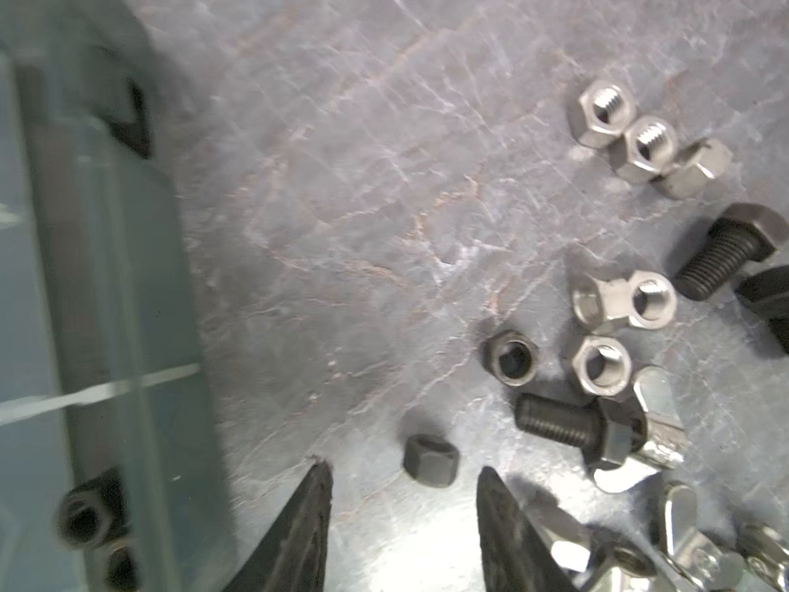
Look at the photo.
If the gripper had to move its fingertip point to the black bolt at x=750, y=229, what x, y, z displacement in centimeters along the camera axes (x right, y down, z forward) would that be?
[14.3, -7.5, 4.0]
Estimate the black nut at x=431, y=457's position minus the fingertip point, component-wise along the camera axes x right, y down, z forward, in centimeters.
[1.1, 0.8, 3.0]
